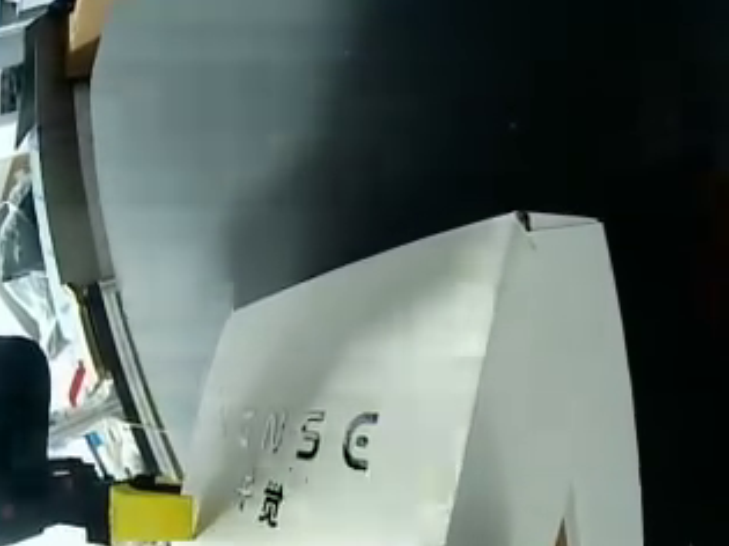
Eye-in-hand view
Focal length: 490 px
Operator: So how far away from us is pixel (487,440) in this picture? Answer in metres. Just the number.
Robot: 0.107
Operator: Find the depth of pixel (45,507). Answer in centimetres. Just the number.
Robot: 19.7
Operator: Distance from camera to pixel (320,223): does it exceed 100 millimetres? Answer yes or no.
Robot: yes
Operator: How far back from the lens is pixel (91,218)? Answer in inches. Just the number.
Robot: 71.2
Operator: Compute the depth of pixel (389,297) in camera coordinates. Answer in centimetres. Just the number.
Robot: 14.5
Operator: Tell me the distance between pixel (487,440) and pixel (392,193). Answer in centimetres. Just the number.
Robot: 12.3
